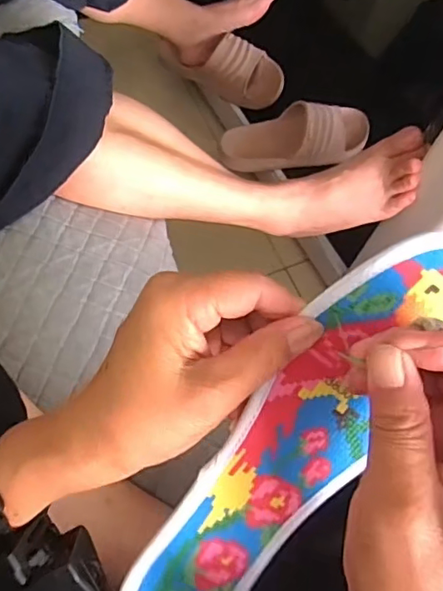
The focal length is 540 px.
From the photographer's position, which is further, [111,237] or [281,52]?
[281,52]

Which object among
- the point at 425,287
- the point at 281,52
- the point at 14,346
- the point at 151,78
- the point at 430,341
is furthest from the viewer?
the point at 281,52

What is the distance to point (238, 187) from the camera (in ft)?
1.914

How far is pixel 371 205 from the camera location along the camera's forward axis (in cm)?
63.0

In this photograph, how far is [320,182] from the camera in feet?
2.037

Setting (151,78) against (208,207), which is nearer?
(208,207)

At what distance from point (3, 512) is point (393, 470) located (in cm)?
16.8

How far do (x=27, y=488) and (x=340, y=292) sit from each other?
0.163 meters

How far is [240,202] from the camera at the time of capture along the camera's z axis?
1.913ft

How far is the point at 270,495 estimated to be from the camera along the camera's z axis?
0.891 ft

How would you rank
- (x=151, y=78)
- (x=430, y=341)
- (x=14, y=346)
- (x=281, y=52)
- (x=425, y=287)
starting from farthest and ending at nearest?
(x=281, y=52), (x=151, y=78), (x=14, y=346), (x=425, y=287), (x=430, y=341)

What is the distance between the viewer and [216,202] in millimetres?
561

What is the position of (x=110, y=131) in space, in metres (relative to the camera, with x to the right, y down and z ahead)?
(-0.100, -0.147, 0.472)

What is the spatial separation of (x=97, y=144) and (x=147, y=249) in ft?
0.345

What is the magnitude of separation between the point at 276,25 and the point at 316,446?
1.501 m

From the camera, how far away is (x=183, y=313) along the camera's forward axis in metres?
0.227

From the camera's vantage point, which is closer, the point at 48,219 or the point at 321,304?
the point at 321,304

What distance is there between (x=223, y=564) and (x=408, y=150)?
465mm

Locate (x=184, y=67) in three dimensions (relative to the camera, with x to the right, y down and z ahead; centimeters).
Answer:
(-6.8, -41.9, 97.7)

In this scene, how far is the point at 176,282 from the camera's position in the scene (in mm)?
234

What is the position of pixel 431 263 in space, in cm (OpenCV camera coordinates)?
(8.9, -1.4, 23.7)

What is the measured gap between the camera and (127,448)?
22.7 cm
